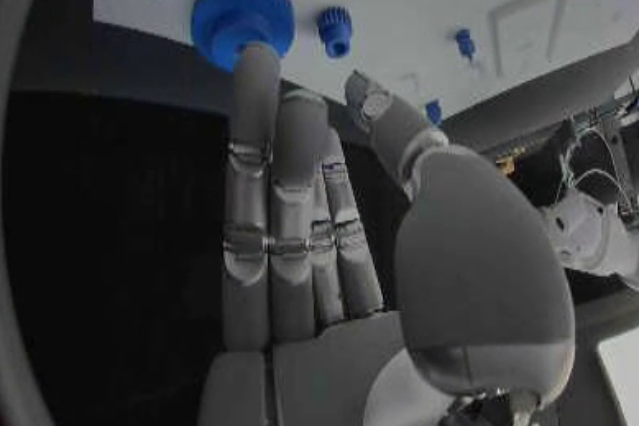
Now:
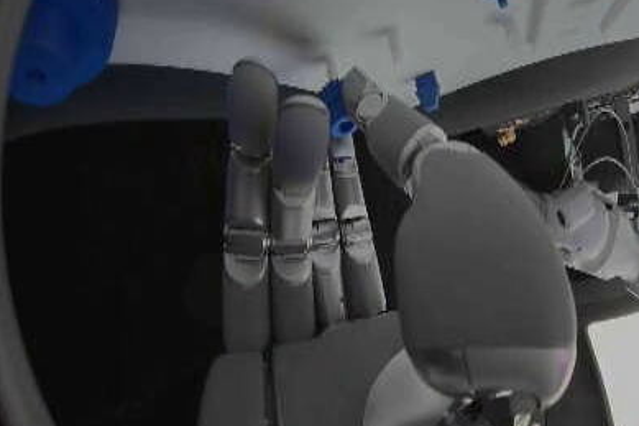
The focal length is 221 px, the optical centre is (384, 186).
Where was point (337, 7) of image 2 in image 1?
[390, 64]
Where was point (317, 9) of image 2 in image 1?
[381, 64]
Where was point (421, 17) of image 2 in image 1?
[430, 68]
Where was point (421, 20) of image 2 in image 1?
[430, 70]
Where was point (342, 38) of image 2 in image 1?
[388, 80]
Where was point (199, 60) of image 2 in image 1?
[312, 83]
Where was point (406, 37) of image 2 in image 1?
[422, 80]
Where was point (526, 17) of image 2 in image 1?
[492, 62]
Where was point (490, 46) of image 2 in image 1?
[472, 82]
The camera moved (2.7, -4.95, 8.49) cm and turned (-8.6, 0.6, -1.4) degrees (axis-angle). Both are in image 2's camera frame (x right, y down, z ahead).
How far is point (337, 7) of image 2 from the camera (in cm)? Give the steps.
Match in image 1: (390, 64)
Lens distortion: too large to triangulate
Depth by eye ≈ 8.5 cm
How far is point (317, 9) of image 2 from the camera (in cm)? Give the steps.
Match in image 1: (381, 64)
Lens distortion: too large to triangulate
Depth by eye ≈ 8.2 cm
